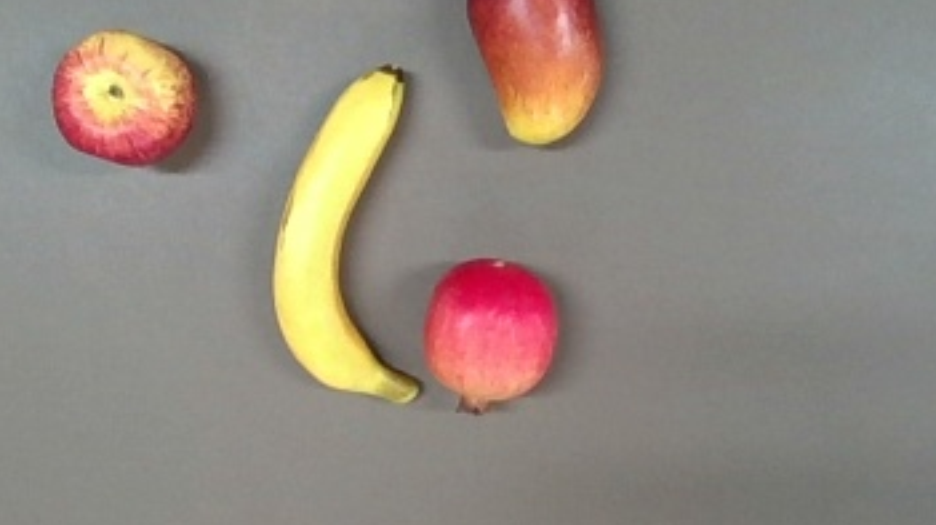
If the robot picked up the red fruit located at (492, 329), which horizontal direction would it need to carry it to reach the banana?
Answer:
left
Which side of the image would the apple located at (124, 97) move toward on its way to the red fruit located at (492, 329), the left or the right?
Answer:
right
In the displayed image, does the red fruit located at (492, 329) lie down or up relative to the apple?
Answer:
down
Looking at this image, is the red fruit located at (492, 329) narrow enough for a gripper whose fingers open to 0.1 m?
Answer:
yes
